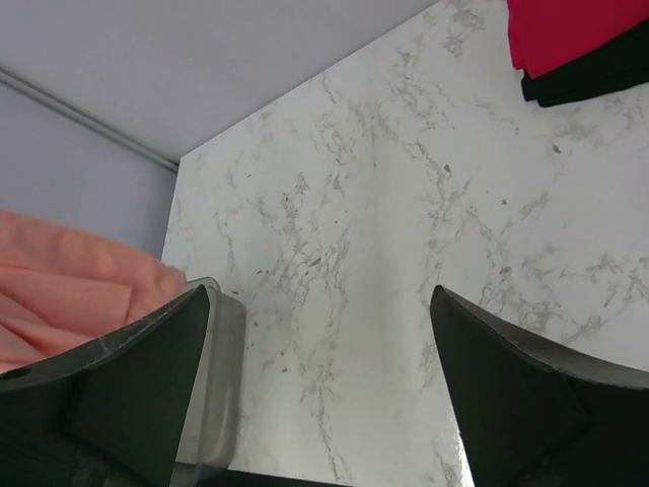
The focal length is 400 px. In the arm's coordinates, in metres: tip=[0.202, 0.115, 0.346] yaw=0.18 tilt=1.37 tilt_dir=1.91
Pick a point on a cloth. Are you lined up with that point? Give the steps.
Cloth: pixel (553, 32)
Spot straight below the gripper: (536, 380)
Gap right in the image ≈ 0.110 m
Gap up in the image ≈ 0.332 m
Image right, in the arm's axes = (cos(yaw), sin(yaw)) = (cos(0.18), sin(0.18)) = (0.984, 0.179)
Image up, in the arm's axes = (-sin(yaw), cos(yaw)) = (-0.179, 0.984)
Move = gap right · image right + gap up · image up = 0.110 · (0.984, 0.179) + 0.332 · (-0.179, 0.984) = (0.049, 0.346) m
New position = tip + move = (0.202, 0.115) + (0.049, 0.346) = (0.251, 0.461) m
Length of the move = √(0.049² + 0.346²) = 0.349 m
Lined up (within 0.02 m)? 0.349 ≥ 0.02, so no
